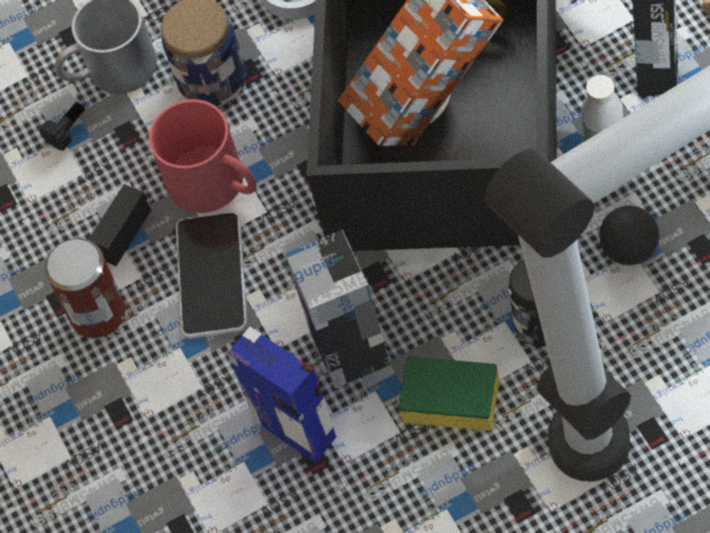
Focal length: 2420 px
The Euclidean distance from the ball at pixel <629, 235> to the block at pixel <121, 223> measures 0.58 m.
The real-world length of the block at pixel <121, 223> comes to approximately 0.09 m.
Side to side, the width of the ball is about 0.06 m.
